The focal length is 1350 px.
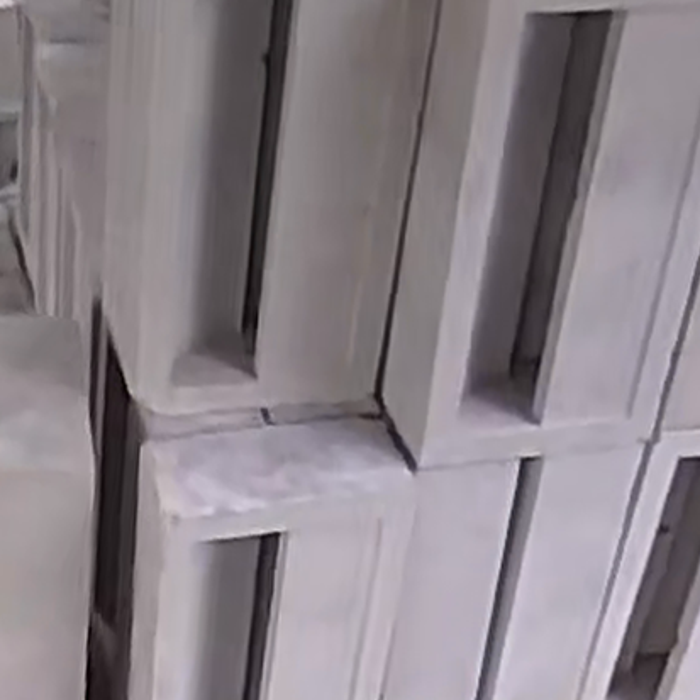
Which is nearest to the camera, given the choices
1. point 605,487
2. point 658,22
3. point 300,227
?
point 658,22

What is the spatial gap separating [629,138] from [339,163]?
21.1 centimetres

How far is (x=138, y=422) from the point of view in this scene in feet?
3.657

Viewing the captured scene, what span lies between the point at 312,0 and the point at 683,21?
0.835 ft

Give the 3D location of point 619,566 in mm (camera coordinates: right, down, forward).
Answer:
(235, 188, 1236)

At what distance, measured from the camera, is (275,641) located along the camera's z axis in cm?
112.8

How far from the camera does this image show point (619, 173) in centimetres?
100.8

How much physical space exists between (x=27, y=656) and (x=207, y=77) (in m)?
0.532

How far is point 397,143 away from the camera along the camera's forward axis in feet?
3.340

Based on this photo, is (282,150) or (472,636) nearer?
(282,150)

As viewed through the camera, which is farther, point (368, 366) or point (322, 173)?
point (368, 366)

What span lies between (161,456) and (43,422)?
104 millimetres

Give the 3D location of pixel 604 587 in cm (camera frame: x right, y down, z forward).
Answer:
(22.1, 20.6, 123.7)

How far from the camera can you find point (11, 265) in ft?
6.268

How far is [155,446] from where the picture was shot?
1.048 m

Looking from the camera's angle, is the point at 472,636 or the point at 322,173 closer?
the point at 322,173

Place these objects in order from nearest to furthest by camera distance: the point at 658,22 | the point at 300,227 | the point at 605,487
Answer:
the point at 658,22, the point at 300,227, the point at 605,487

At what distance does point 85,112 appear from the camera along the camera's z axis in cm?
147.6

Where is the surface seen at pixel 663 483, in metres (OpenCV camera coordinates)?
(0.263, 0.111, 1.186)

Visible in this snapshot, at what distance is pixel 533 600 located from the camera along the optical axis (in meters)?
1.219

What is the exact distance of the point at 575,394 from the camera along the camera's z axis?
1086 millimetres

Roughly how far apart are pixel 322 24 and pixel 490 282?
26.4 centimetres
